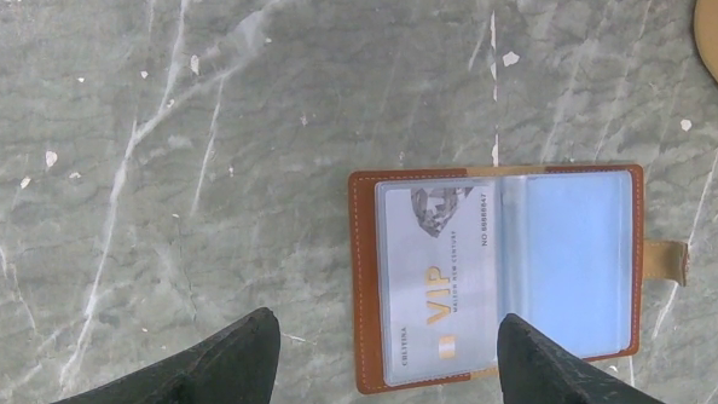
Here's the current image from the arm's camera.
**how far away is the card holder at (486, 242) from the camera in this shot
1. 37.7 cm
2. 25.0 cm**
2. 25.0 cm

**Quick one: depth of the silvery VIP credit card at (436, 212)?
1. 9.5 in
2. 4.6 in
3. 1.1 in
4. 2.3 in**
1. 9.5 in

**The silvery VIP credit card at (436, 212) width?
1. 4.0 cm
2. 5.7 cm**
2. 5.7 cm

